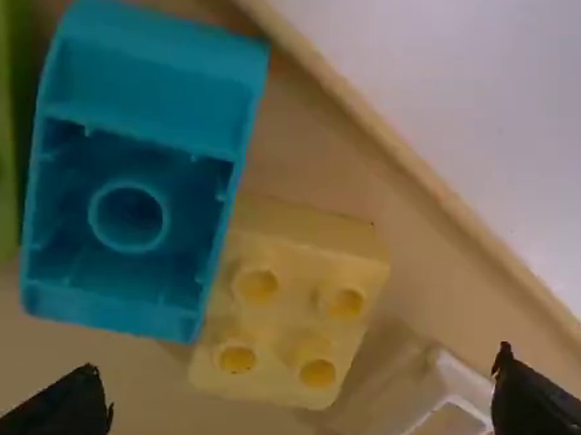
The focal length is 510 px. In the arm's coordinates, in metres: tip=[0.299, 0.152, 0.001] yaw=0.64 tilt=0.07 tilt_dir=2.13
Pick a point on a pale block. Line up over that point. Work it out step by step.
Pale block: at (294, 304)
Where the gripper would land: (300, 368)
Error right in the image ≈ -0.001 m
Error up in the image ≈ 0.014 m
Image right, in the arm's axes = (cos(yaw), sin(yaw)) = (cos(0.64), sin(0.64)) = (0.802, 0.597)
Image up, in the arm's axes = (-sin(yaw), cos(yaw)) = (-0.597, 0.802)
Move = error right × image right + error up × image up = -0.001 × (0.802, 0.597) + 0.014 × (-0.597, 0.802) = (-0.009, 0.011) m
Goal = tip + move = (0.299, 0.152) + (-0.009, 0.011) = (0.290, 0.163) m
Length of the move = √((-0.009)² + 0.011²) = 0.014 m
Already lined up (within 0.02 m)? 0.014 < 0.02, so yes
